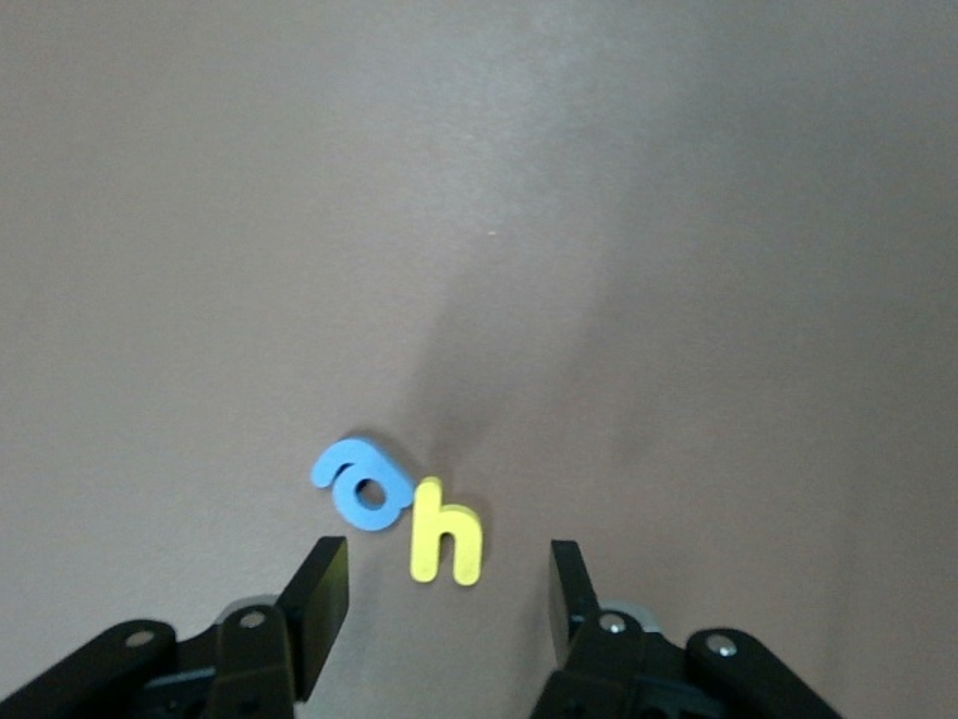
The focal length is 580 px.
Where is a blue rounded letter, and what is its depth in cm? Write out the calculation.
Position in the image: (359, 483)
Opposite edges: (327, 447), (397, 517)
Apparent span = √((397 − 327)² + (517 − 447)²) = 99 px
Actual span ≈ 3.3 cm
Depth = focal length × actual span ÷ apparent span = 580 × 3.3 ÷ 99 = 19.3 cm
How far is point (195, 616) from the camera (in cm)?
20.1
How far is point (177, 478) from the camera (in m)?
0.202
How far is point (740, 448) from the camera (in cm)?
19.5
